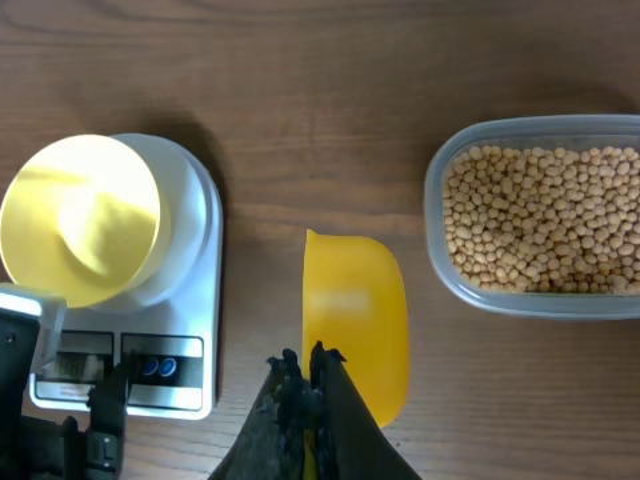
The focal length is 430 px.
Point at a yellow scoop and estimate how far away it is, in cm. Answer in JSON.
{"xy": [355, 315], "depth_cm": 11.4}
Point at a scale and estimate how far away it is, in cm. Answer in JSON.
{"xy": [199, 240], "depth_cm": 32.2}
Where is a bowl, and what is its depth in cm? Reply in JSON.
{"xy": [80, 218], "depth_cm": 33.5}
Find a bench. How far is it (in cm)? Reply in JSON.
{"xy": [312, 80], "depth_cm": 37.0}
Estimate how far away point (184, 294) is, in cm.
32.9
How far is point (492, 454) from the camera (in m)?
0.298
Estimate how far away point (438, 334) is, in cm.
31.8
